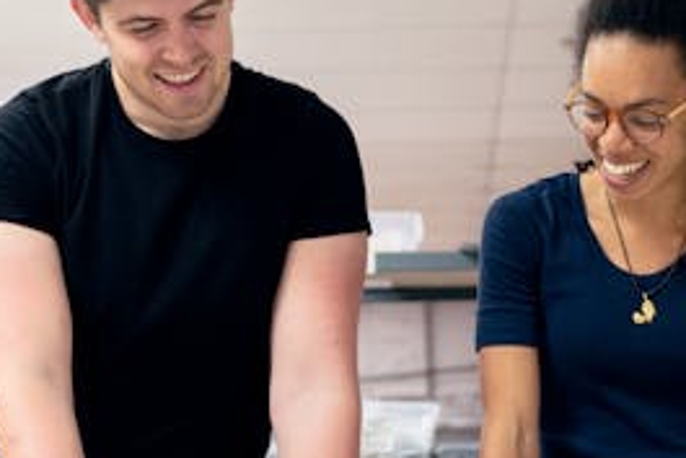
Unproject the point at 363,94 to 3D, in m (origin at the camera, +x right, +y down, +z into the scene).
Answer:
(0.08, -0.50, 5.43)

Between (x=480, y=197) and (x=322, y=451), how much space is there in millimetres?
5656

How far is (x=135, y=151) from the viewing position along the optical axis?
1.38 m

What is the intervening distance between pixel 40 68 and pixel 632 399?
13.3ft

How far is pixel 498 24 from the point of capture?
185 inches

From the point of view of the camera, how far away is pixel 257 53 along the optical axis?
5.00m

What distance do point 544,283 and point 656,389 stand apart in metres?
0.15

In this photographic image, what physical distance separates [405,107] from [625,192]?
4.18m

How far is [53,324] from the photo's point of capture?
1.29 meters

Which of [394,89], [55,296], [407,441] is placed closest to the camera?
[55,296]

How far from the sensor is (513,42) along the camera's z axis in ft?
16.0

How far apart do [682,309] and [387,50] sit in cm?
360

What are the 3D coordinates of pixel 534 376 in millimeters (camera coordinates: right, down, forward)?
(184, 142, 1416)

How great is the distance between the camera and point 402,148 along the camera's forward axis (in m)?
6.14

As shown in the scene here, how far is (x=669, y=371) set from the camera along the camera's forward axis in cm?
140

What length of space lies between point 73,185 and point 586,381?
520mm

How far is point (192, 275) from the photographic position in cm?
136

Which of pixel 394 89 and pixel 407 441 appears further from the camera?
pixel 394 89

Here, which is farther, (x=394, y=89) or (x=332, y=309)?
(x=394, y=89)

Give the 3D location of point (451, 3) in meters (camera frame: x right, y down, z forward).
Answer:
(0.33, -0.69, 4.52)

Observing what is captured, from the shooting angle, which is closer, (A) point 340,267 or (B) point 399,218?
(A) point 340,267

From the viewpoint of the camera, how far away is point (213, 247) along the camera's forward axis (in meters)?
1.37

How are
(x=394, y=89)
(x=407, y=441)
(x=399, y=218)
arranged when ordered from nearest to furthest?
(x=407, y=441) < (x=399, y=218) < (x=394, y=89)
